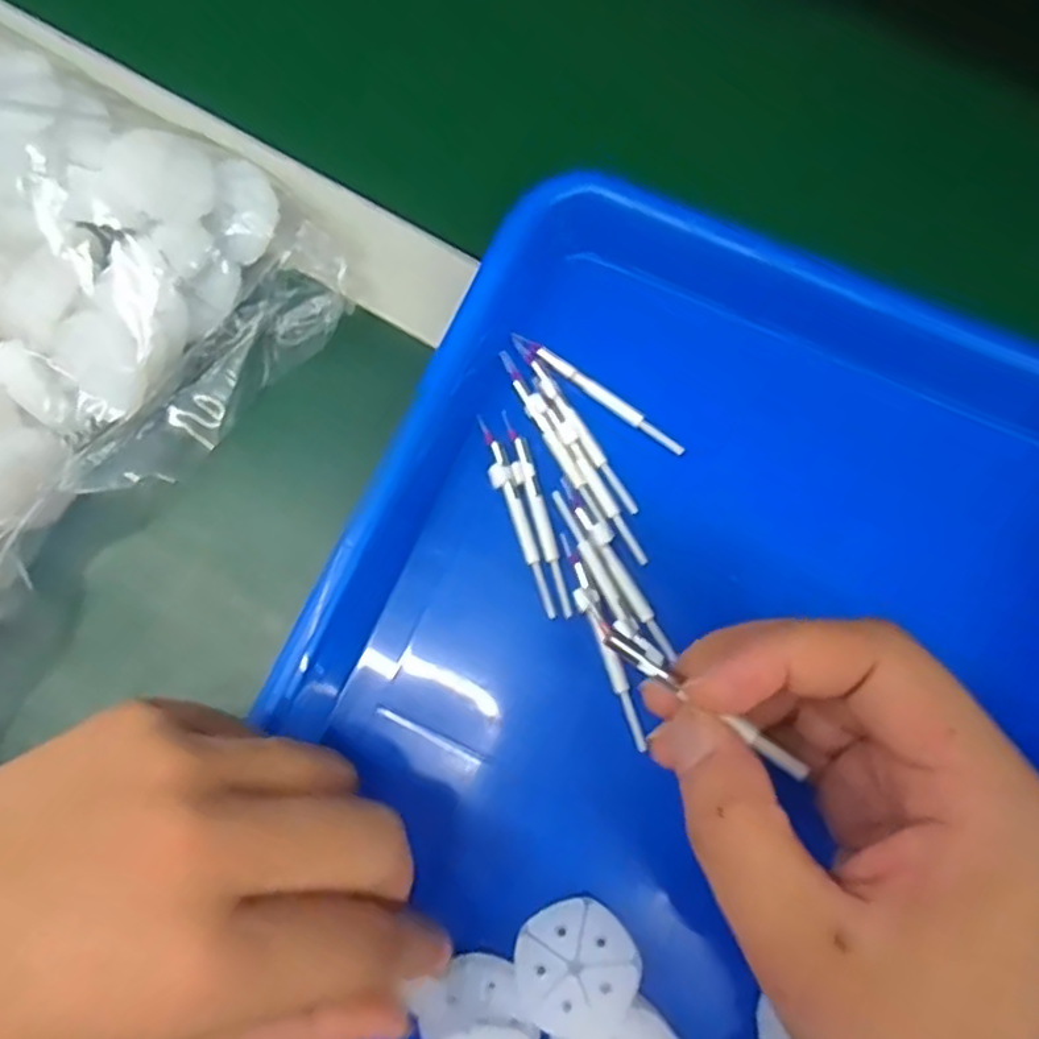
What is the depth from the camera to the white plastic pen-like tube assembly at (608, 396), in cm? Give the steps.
Opposite edges: (513, 336), (684, 451)
Physical size parallel to the image plane ≈ 7.8 cm
Size in the image = √((684 − 513)² + (451 − 336)²) = 206 px
Focal length ≈ 780 px
Depth = focal length × physical size ÷ size in the image = 780 × 7.8 ÷ 206 = 29.5 cm
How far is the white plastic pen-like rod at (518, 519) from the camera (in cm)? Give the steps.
Opposite edges: (481, 420), (552, 619)
Physical size parallel to the image plane ≈ 7.8 cm
Size in the image = √((552 − 481)² + (619 − 420)²) = 211 px
Depth = focal length × physical size ÷ size in the image = 780 × 7.8 ÷ 211 = 28.8 cm
